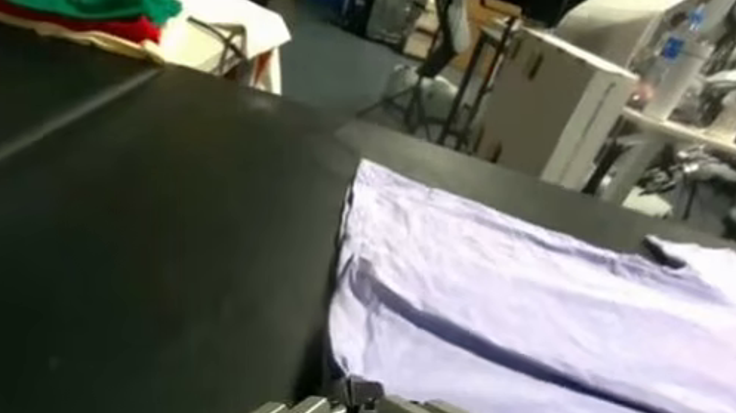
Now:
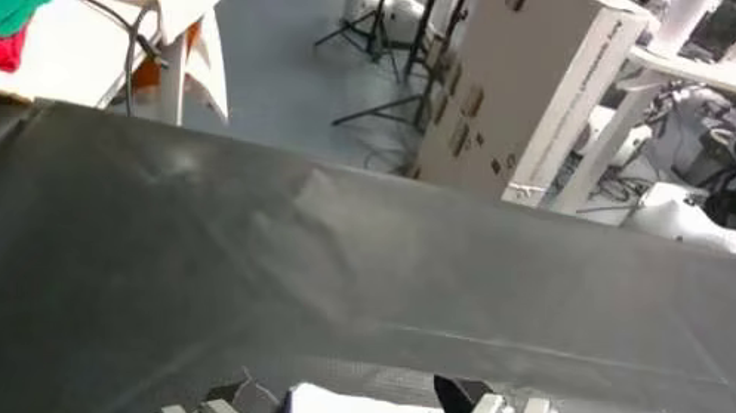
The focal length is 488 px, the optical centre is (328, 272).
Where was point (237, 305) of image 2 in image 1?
[293, 165]
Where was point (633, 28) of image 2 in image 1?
[625, 90]
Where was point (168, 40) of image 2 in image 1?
[247, 56]
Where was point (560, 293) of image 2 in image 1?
[515, 206]
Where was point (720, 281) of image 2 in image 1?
[649, 228]
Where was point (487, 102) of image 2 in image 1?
[504, 153]
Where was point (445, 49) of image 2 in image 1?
[472, 117]
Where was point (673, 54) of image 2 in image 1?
[664, 117]
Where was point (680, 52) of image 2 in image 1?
[671, 117]
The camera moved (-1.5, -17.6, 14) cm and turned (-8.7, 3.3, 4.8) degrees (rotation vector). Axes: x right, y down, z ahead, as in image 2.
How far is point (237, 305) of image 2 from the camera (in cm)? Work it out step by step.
Same point in image 1: (293, 165)
Lens distortion: small
Corrected for the turn = (293, 165) rotated by (8.7, -3.3, -4.8) degrees = (250, 88)
Parallax in y = 88 - 305 = -217 px
Pixels from centre = 88 - 272 = -184 px
Depth = (focal length × move down - pixels from centre × move ahead) / parallax = (488 × (-17.6) - (-184) × 14) / (-217) = (-8588.8 - (-2576)) / (-217) = -6012.8 / (-217) = 27.7 cm
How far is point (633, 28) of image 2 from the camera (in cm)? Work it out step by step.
Same point in image 1: (625, 90)
Lens distortion: small
Corrected for the turn = (625, 90) rotated by (8.7, -3.3, -4.8) degrees = (588, -17)
Parallax in x = 588 - 633 = -45 px
Pixels from centre = 588 - 328 = 260 px
Depth = (focal length × move right - pixels from centre × move ahead) / parallax = (488 × (-1.5) - 260 × 14) / (-45) = (-732 - 3640) / (-45) = -4372 / (-45) = 97.2 cm
